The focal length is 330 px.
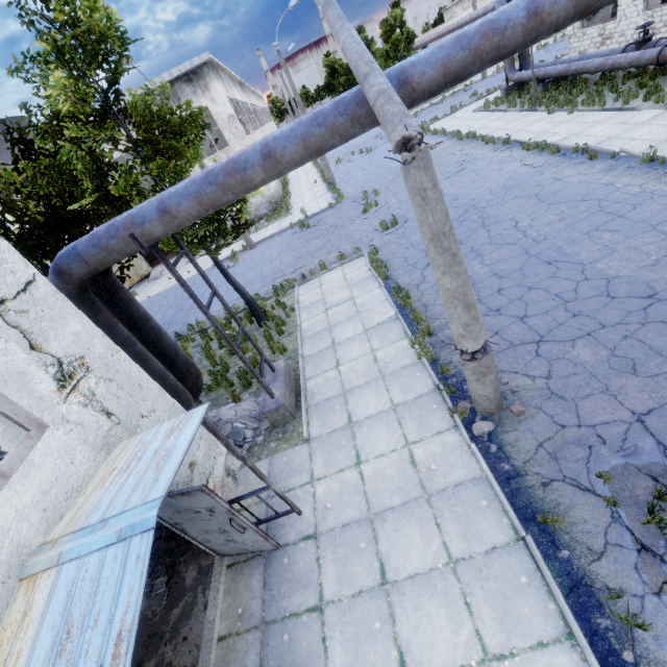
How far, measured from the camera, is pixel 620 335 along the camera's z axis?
20.3ft

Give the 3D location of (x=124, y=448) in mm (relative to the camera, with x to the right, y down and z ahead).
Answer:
(-2891, 1593, 4613)

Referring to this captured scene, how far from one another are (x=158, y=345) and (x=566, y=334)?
8.79 m

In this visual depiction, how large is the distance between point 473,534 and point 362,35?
58.2 m

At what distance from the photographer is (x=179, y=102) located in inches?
861

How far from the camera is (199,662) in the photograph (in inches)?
194

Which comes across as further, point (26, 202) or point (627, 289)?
point (26, 202)

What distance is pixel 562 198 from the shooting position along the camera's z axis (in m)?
10.6

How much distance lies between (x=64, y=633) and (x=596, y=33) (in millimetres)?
32758

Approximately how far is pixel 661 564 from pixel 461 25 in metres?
34.1

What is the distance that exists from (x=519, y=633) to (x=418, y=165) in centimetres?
570

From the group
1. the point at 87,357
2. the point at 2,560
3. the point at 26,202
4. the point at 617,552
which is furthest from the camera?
the point at 26,202

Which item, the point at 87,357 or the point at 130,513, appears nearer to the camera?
the point at 130,513

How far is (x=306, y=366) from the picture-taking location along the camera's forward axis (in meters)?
9.50

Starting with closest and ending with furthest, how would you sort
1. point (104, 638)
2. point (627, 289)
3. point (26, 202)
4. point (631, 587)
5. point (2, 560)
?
point (104, 638) → point (2, 560) → point (631, 587) → point (627, 289) → point (26, 202)

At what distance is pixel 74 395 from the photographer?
182 inches

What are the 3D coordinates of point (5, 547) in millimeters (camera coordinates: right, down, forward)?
(-3233, 2112, 3289)

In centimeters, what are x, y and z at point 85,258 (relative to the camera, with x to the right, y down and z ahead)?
(-410, -123, 552)

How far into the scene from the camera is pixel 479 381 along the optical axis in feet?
18.3

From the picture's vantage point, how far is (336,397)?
8062 mm

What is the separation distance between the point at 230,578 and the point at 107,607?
3.67 metres

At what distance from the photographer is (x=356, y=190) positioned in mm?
21531

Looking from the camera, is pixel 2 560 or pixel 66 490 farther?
pixel 66 490
